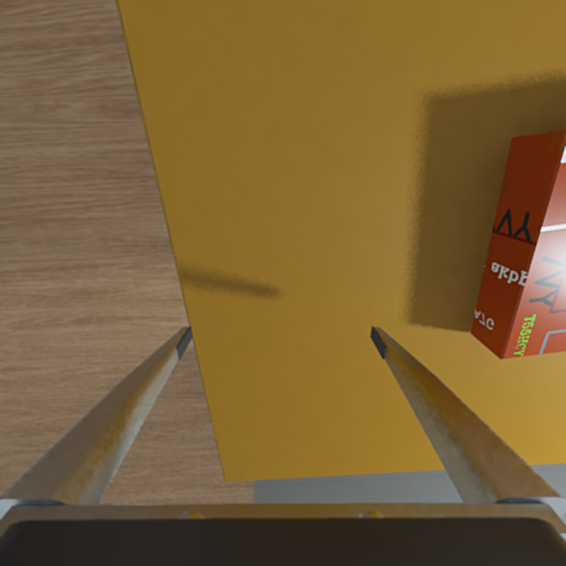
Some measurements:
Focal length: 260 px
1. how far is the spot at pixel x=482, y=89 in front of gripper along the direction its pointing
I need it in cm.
about 2.1 centimeters
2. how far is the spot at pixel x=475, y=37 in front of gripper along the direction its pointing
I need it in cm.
about 2.0 centimeters
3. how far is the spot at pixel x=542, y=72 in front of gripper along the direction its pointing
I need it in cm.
about 2.1 centimeters
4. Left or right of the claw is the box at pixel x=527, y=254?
right
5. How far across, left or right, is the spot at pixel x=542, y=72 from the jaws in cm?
10.8 centimeters to the right
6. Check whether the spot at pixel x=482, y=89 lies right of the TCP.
yes
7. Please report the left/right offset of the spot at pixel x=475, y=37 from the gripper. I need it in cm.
7.6 centimeters to the right
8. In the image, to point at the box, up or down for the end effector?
up
